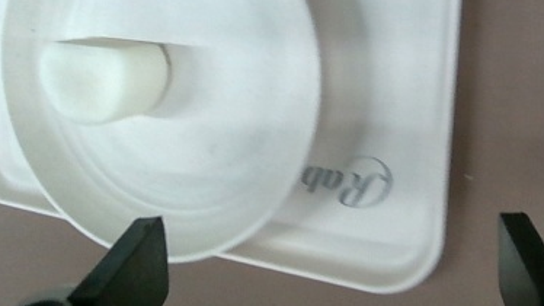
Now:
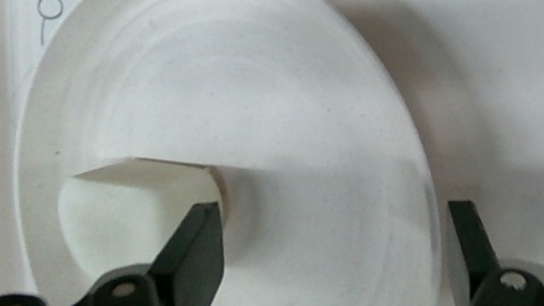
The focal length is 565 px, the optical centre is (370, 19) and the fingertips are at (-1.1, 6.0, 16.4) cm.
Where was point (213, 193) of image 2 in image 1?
[162, 61]
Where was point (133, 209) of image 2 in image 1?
[103, 63]
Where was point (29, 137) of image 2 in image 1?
[12, 15]
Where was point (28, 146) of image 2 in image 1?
[10, 22]
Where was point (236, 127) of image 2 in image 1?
[182, 16]
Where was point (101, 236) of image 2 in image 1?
[75, 83]
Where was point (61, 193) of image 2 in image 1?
[42, 53]
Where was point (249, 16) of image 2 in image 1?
out of view
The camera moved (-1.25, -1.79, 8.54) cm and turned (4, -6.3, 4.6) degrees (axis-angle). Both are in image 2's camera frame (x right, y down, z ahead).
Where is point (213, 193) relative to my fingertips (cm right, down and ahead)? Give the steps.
Same point in image 1: (162, 61)
Lens distortion: small
With the camera's turn undone = (162, 61) rotated by (-4, 6.3, -4.6) degrees = (234, 113)
Disparity in y = 113 - 193 = -80 px
Pixels from centre = 113 - 19 = 94 px
Depth = (focal length * move down - pixels from centre * move ahead) / disparity = (565 * (-1.79) - 94 * 8.54) / (-80) = (-1011.35 - 802.76) / (-80) = -1814.11 / (-80) = 22.7 cm
Right of the camera = (x - centre x) * depth / focal length = (213 - 370) * 22.7 / 565 = -6.3 cm
Down from the camera = (y - centre y) * depth / focal length = (193 - 19) * 22.7 / 565 = 7.0 cm
From the fingertips = (right, down, depth) - fingertips = (-6.3, 7.0, 22.7) - (-1.1, 6.0, 16.4) = (-5.2, 1.0, 6.3) cm
Would closing now pinch that exact spot? no
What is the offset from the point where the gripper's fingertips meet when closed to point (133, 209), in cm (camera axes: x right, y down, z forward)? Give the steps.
Same point in image 1: (103, 63)
Lens distortion: small
With the camera's turn undone = (103, 63) rotated by (-4, 6.3, -4.6) degrees = (179, 118)
Disparity in y = 118 - 209 = -91 px
Pixels from centre = 118 - 19 = 99 px
Depth = (focal length * move down - pixels from centre * move ahead) / disparity = (565 * (-1.79) - 99 * 8.54) / (-91) = (-1011.35 - 845.46) / (-91) = -1856.81 / (-91) = 20.4 cm
Right of the camera = (x - centre x) * depth / focal length = (133 - 370) * 20.4 / 565 = -8.6 cm
Down from the camera = (y - centre y) * depth / focal length = (209 - 19) * 20.4 / 565 = 6.9 cm
From the fingertips = (right, down, depth) - fingertips = (-8.6, 6.9, 20.4) - (-1.1, 6.0, 16.4) = (-7.5, 0.9, 4.0) cm
Would closing now pinch that exact spot? no
